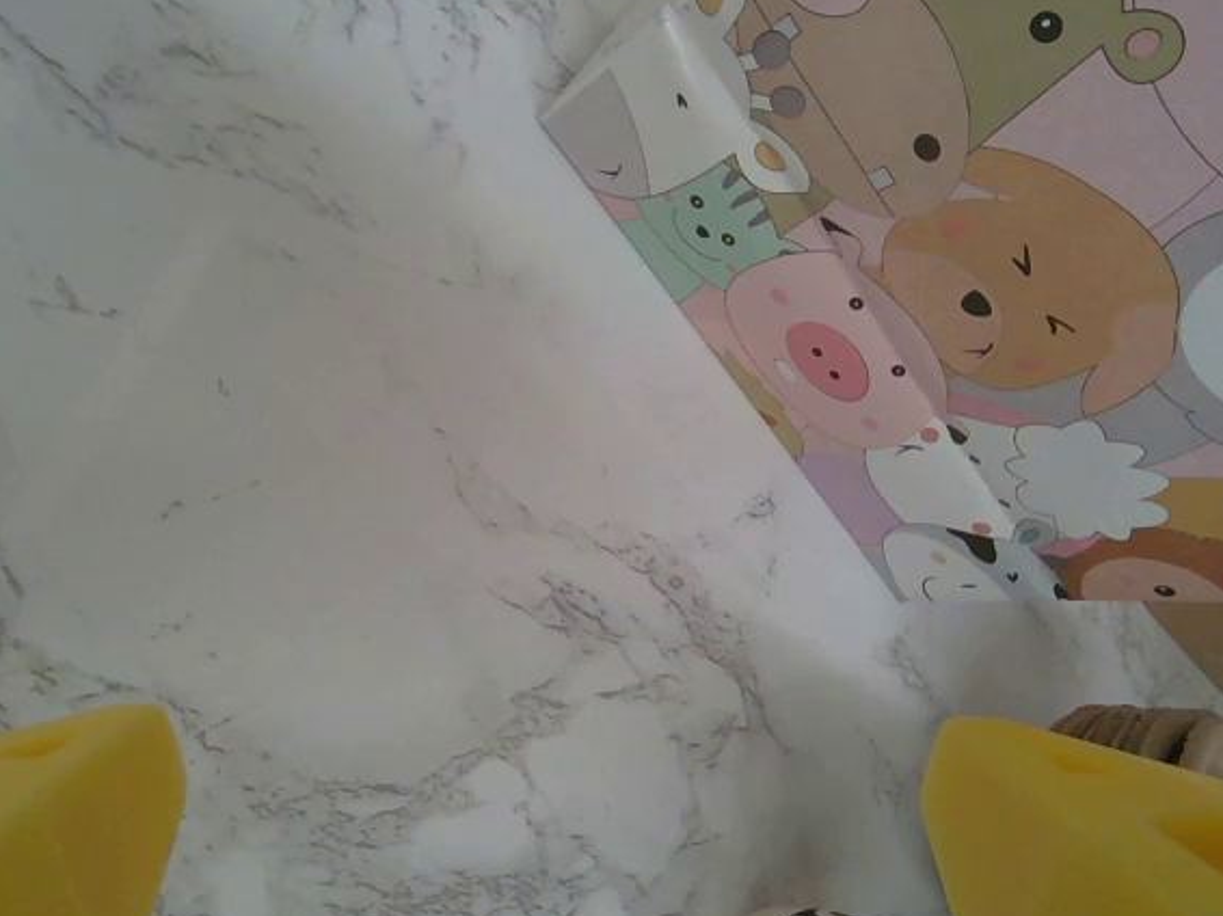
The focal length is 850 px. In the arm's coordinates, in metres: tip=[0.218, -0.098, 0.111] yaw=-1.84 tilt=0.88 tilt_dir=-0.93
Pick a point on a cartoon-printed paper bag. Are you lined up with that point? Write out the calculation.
Cartoon-printed paper bag: pixel (934, 206)
Spot straight below the gripper: (268, 688)
Gap right in the image ≈ 0.111 m
Gap up in the image ≈ 0.106 m
Image right, in the arm's axes = (cos(yaw), sin(yaw)) = (cos(-1.84), sin(-1.84)) = (-0.266, -0.964)
Image up, in the arm's axes = (-sin(yaw), cos(yaw)) = (0.964, -0.266)
Move = gap right · image right + gap up · image up = 0.111 · (-0.266, -0.964) + 0.106 · (0.964, -0.266) = (0.073, -0.135) m
Goal = tip + move = (0.218, -0.098) + (0.073, -0.135) = (0.291, -0.233) m
Distance to move = √(0.073² + (-0.135)²) = 0.153 m
Lined up (within 0.02 m)? 0.153 ≥ 0.02, so no
